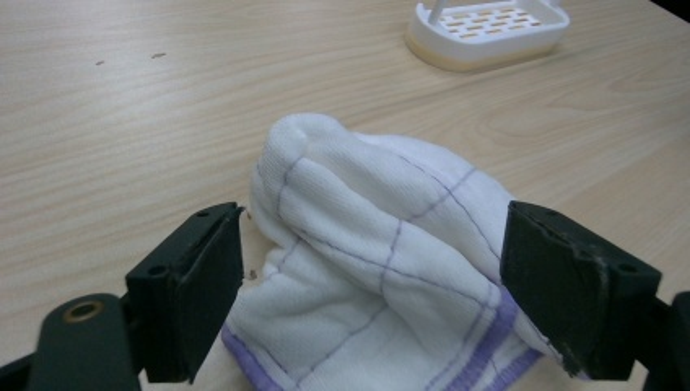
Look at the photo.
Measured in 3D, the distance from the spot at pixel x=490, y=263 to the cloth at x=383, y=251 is 1.4 inches.
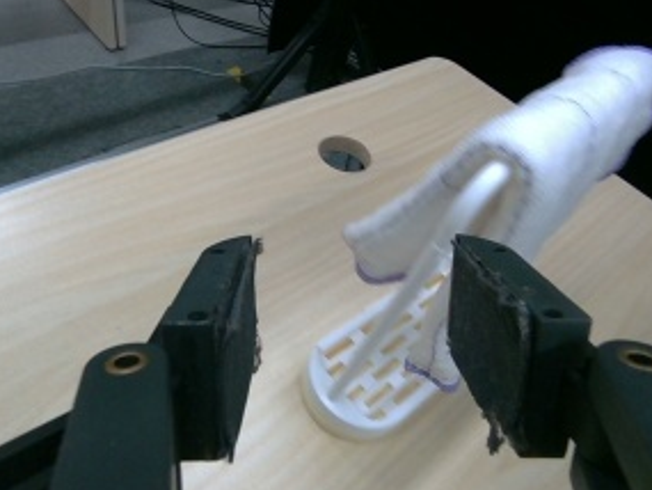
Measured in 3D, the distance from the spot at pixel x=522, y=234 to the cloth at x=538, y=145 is 1.2 inches.
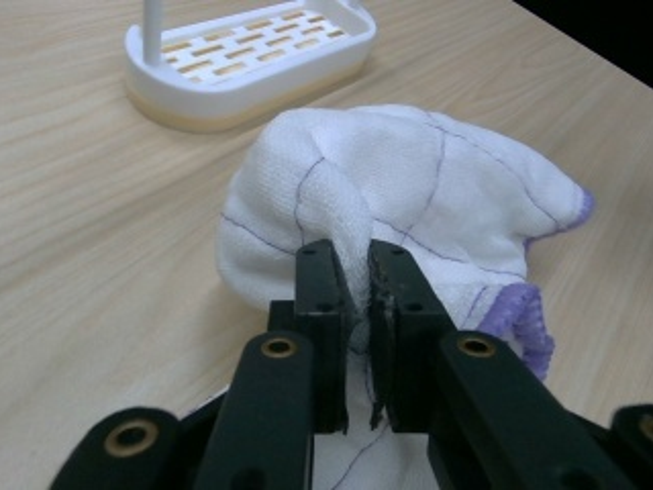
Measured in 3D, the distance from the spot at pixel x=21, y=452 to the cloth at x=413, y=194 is 5.3 inches.
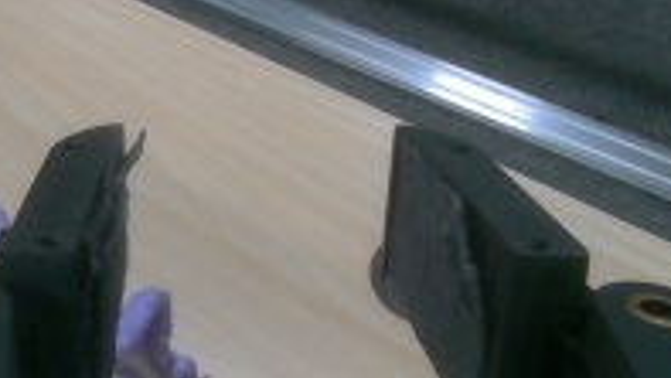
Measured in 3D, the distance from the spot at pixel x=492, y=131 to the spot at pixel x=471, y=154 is 45.4 inches.
